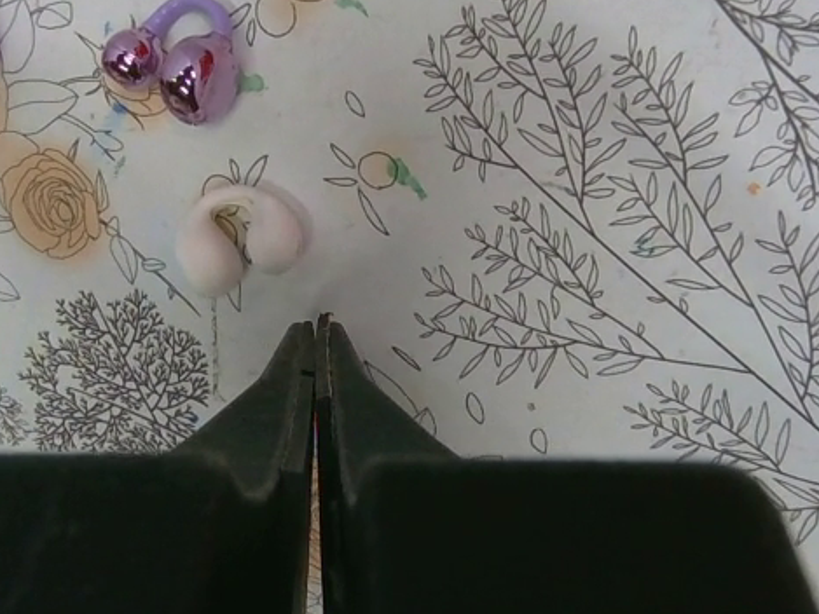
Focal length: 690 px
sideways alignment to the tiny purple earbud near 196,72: Left by 2.4 centimetres.
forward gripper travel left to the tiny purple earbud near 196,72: 3.2 centimetres.
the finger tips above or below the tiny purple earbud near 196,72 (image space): Below.
